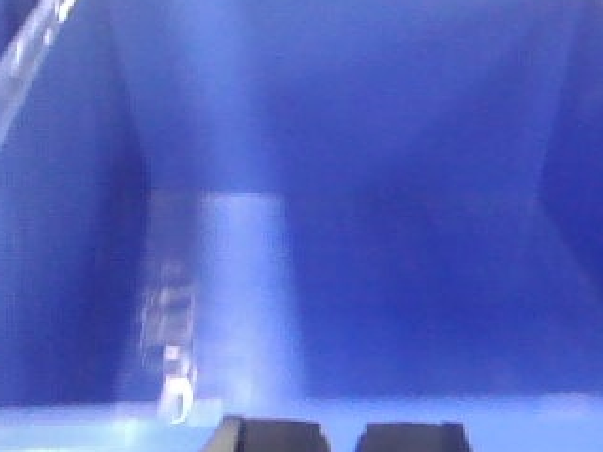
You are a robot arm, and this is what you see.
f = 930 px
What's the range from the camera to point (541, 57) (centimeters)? approx. 64.1 cm
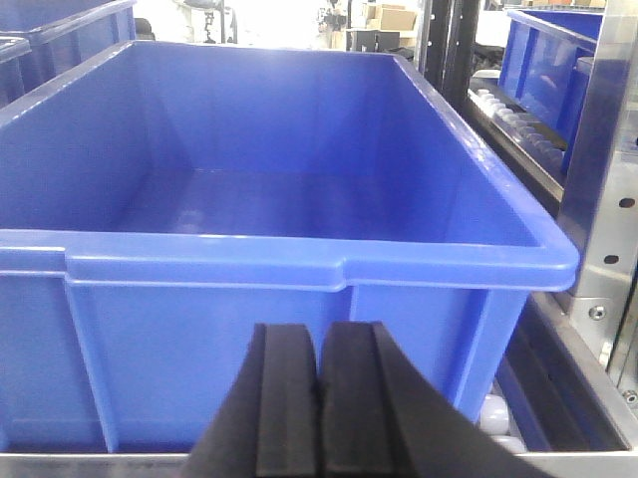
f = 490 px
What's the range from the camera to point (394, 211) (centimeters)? approx. 56.8 cm
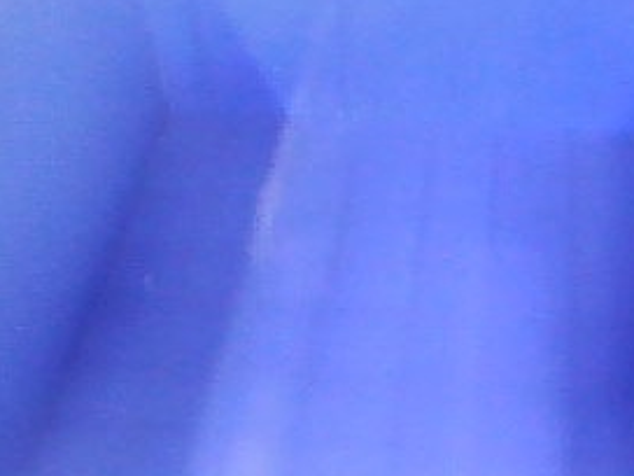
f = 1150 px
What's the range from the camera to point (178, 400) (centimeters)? approx. 42.2 cm
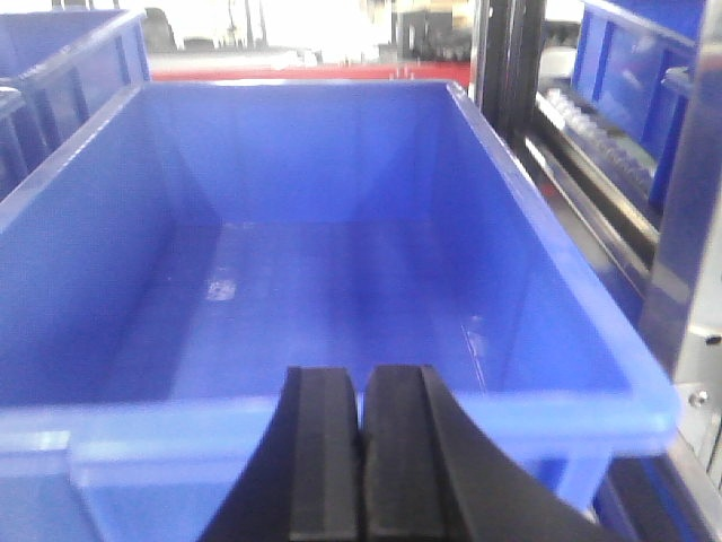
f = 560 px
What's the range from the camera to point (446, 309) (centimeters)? approx. 53.6 cm
